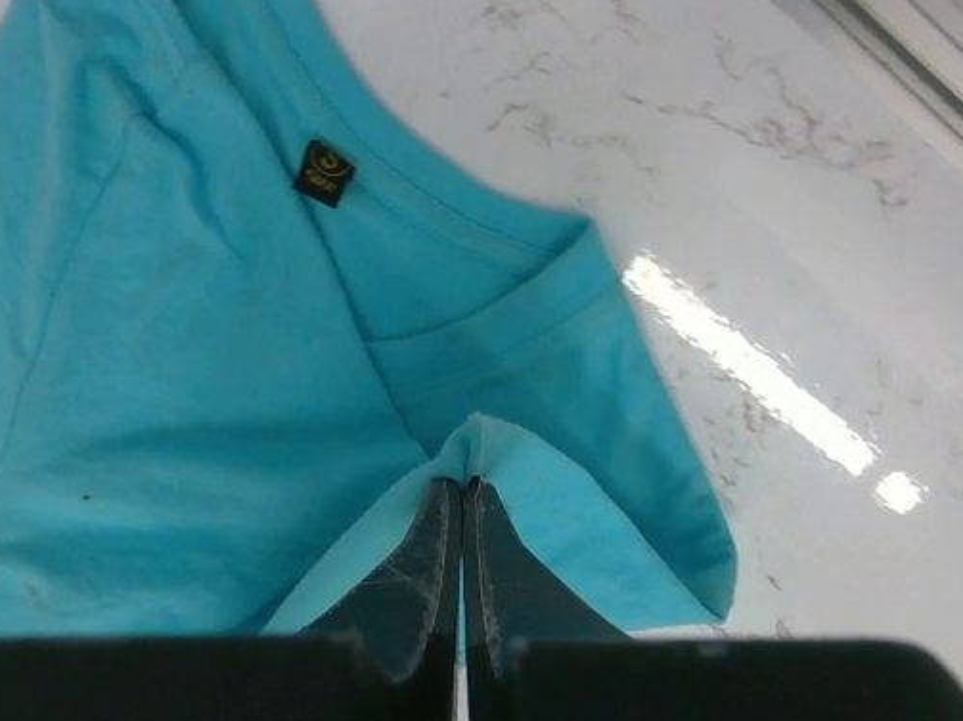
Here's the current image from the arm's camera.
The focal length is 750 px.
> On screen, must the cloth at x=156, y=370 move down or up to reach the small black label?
up
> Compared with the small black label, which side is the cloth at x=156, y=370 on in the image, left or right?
left
